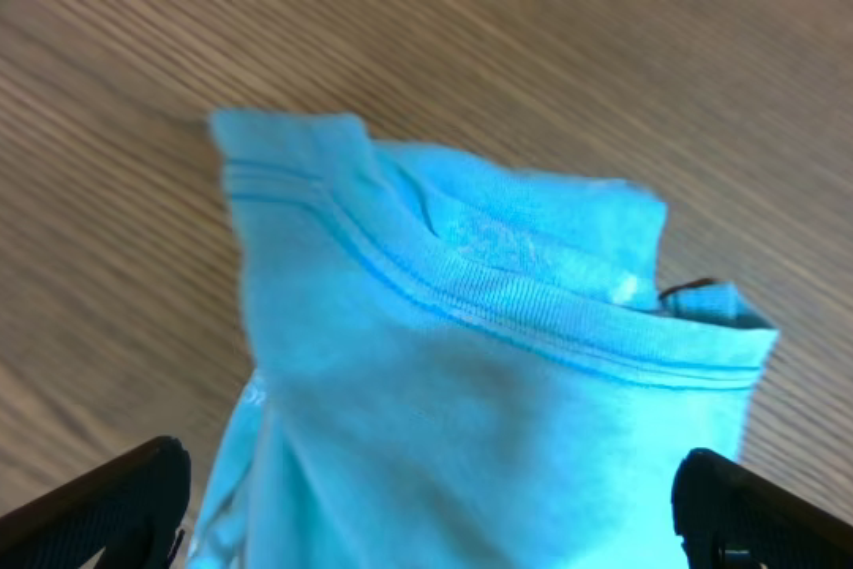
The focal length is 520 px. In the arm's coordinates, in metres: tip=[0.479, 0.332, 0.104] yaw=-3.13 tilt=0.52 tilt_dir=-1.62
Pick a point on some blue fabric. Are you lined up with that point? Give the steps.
Blue fabric: at (485, 395)
Spot straight below the gripper: (423, 395)
Gap right in the picture ≈ 0.022 m
Gap up in the picture ≈ 0.001 m
Picture right, in the arm's axes = (cos(yaw), sin(yaw)) = (cos(-3.13), sin(-3.13)) = (-1.000, -0.012)
Picture up, in the arm's axes = (-sin(yaw), cos(yaw)) = (0.012, -1.000)
Move = gap right * picture right + gap up * picture up = 0.022 * (-1.000, -0.012) + 0.001 * (0.012, -1.000) = (-0.022, -0.001) m
New position = tip + move = (0.479, 0.332) + (-0.022, -0.001) = (0.457, 0.331) m
Distance to move = sqrt((-0.022)^2 + (-0.001)^2) = 0.022 m
Lined up (within 0.02 m)? 0.022 >= 0.02, so no
